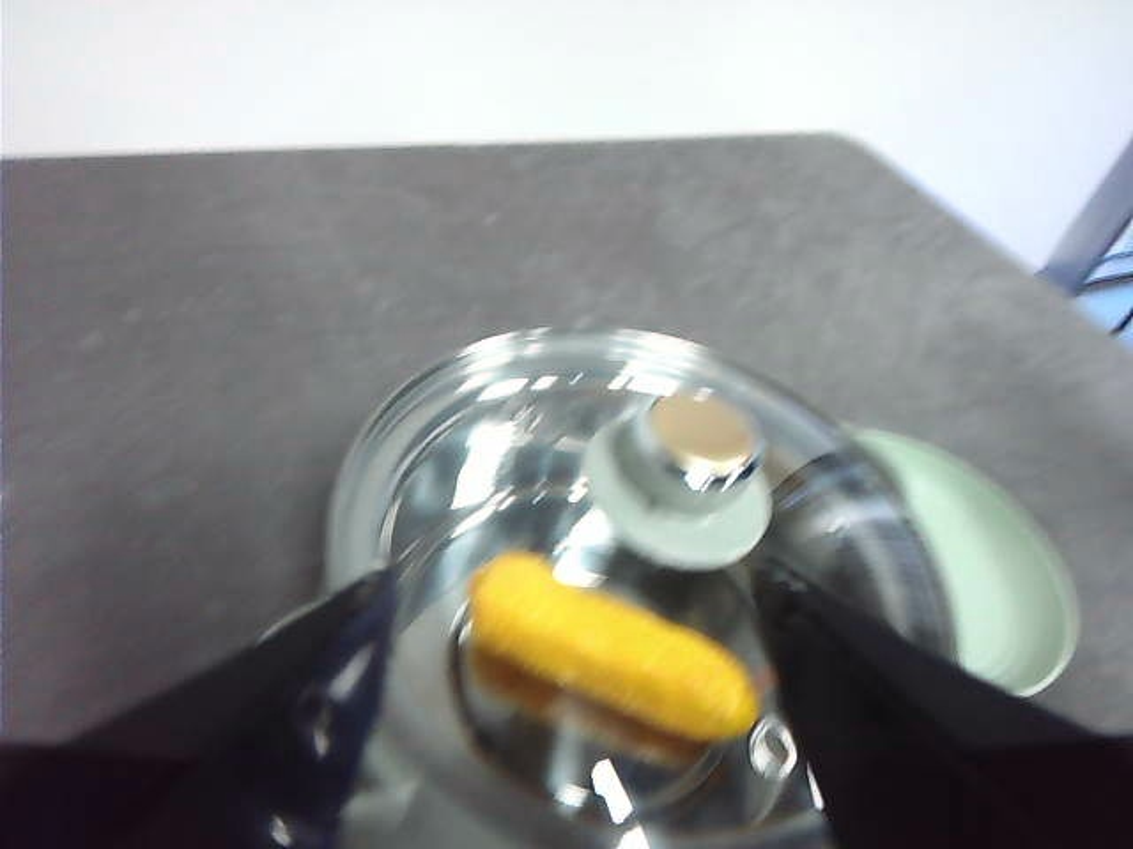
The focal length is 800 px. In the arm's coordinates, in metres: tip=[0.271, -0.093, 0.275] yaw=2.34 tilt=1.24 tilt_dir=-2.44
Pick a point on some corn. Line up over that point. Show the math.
Corn: pixel (611, 644)
Where the gripper would land: below the picture
Gap right in the picture ~ 0.048 m
Gap up in the picture ~ 0.111 m
Picture right, in the arm's axes = (cos(yaw), sin(yaw)) = (cos(2.34), sin(2.34)) = (-0.696, 0.718)
Picture up, in the arm's axes = (-sin(yaw), cos(yaw)) = (-0.718, -0.696)
Move = gap right * picture right + gap up * picture up = 0.048 * (-0.696, 0.718) + 0.111 * (-0.718, -0.696) = (-0.113, -0.043) m
New position = tip + move = (0.271, -0.093) + (-0.113, -0.043) = (0.158, -0.136) m
Length of the move = sqrt((-0.113)**2 + (-0.043)**2) = 0.121 m
Lined up before the move (within 0.02 m)? 0.121 >= 0.02, so no
